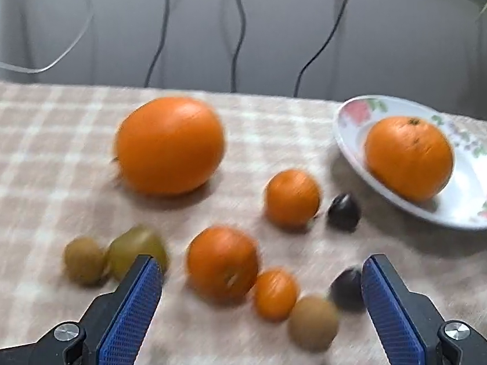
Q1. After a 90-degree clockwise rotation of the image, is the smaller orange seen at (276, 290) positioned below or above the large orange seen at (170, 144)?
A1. Below.

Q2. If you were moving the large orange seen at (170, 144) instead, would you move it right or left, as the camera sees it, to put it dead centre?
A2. Right.

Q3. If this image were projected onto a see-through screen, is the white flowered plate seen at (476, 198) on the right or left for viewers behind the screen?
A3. Left.

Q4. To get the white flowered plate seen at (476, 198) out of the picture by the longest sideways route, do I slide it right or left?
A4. Left.

